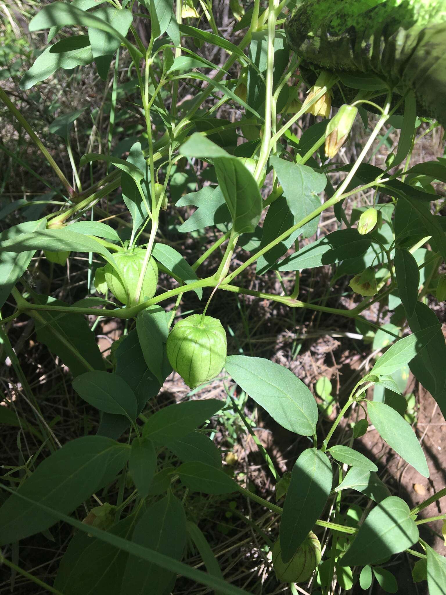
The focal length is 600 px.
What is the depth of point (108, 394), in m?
0.273
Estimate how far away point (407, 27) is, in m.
0.265
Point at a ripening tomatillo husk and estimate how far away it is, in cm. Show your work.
Position in the image: (197, 349)
Opposite edges: (193, 388), (200, 314)
Size in the image = sqrt((200 - 193)**2 + (388 - 314)**2) = 74 px
Real size ~ 3.5 cm
Depth = focal length * real size / size in the image = 600 * 3.5 / 74 = 28.4 cm
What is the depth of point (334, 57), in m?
0.282
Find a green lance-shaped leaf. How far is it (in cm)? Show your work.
Position in the image: (304, 499)
Opposite edges: (285, 561), (319, 450)
Size in the image = sqrt((319 - 285)**2 + (561 - 450)**2) = 116 px
Real size ~ 5.2 cm
Depth = focal length * real size / size in the image = 600 * 5.2 / 116 = 26.9 cm
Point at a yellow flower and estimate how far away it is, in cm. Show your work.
Position in the image: (339, 129)
Opposite edges: (327, 156), (350, 105)
Size in the image = sqrt((350 - 327)**2 + (156 - 105)**2) = 56 px
Real size ~ 2.4 cm
Depth = focal length * real size / size in the image = 600 * 2.4 / 56 = 25.7 cm
